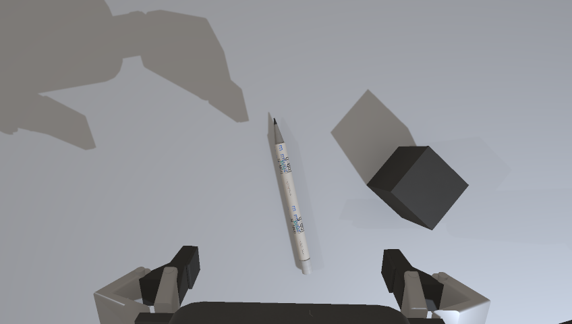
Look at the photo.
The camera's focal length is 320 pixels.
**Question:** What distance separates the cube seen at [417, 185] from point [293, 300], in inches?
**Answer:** 5.7 inches

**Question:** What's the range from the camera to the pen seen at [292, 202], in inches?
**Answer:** 10.5 inches

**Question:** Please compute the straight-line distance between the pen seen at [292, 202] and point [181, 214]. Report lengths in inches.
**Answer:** 3.7 inches

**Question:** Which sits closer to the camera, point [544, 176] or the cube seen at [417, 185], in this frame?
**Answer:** The cube seen at [417, 185]

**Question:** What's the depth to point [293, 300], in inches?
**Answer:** 11.0 inches

